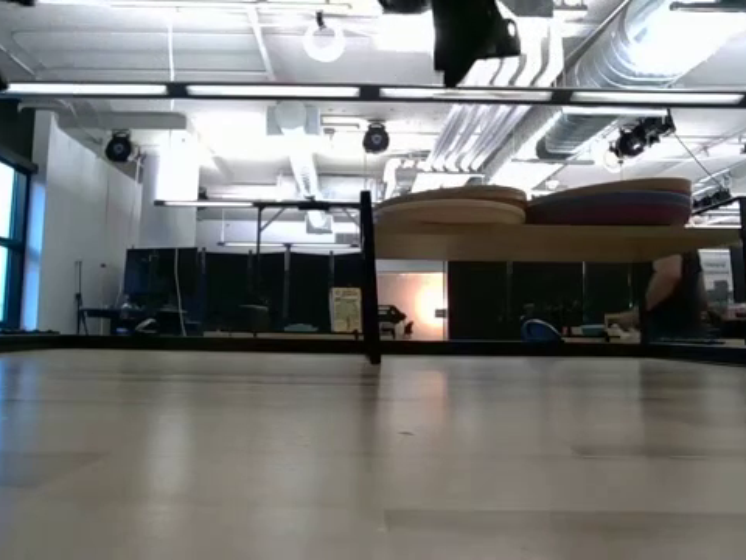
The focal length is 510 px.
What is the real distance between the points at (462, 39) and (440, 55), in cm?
2.1
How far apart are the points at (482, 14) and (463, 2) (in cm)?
5.1
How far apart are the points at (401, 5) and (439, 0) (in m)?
0.08
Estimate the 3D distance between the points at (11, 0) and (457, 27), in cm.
33.3
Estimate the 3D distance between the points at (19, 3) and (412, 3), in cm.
32.9
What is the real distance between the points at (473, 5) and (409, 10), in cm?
10.7
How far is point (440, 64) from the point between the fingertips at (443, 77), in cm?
1.3
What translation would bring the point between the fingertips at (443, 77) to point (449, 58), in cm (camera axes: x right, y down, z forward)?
0.2, -0.9, -1.5
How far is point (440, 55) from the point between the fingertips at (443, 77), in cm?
1.8
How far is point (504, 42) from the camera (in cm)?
50.7
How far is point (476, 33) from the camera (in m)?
0.44
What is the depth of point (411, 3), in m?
0.48
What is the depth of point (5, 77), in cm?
39.2
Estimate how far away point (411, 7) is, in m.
0.49
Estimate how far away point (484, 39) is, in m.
0.44
